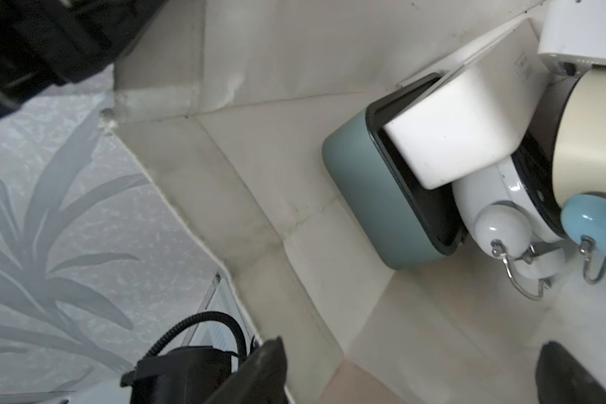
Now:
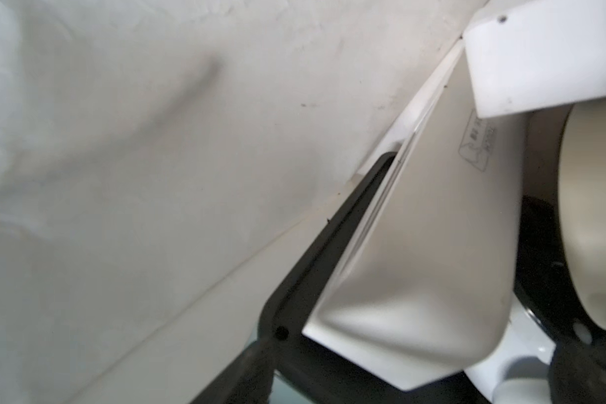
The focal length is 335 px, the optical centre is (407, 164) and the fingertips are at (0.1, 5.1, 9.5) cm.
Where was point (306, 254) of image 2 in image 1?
[385, 97]
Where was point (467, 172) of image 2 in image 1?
[512, 78]
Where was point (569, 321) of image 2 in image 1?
[535, 189]
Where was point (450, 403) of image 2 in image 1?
[445, 220]
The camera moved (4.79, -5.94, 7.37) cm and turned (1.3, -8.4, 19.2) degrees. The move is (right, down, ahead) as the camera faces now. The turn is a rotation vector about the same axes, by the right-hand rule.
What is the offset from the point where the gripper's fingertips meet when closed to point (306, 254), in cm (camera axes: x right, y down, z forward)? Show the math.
Match in image 1: (385, 97)
Lens distortion: small, but non-square pixels can throw off triangulation
Depth: about 13.8 cm
Right of the camera: about -4.2 cm
Down from the camera: about 3.5 cm
From the fingertips = (right, down, depth) - fingertips = (-4.2, 3.5, 13.8) - (0.1, 5.1, 9.5) = (-4.3, -1.6, 4.3) cm
Between the fingers? no
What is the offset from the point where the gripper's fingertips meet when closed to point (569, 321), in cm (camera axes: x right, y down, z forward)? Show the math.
Match in image 1: (535, 189)
Lens distortion: small
With the camera's turn undone = (535, 189) rotated by (-1.3, 8.4, -19.2) degrees = (597, 143)
Disparity in y = 143 - 321 = -178 px
Pixels from centre = 143 - 164 = -21 px
Depth = (focal length * move down - pixels from centre * move ahead) / disparity = (335 * (-5.94) - (-21) * 7.37) / (-178) = (-1989.9 - (-154.77)) / (-178) = -1835.13 / (-178) = 10.3 cm
Right of the camera: about 5.0 cm
Down from the camera: about 4.5 cm
From the fingertips = (right, down, depth) - fingertips = (5.0, 4.5, 10.3) - (0.1, 5.1, 9.5) = (4.9, -0.6, 0.8) cm
Between the fingers? maybe
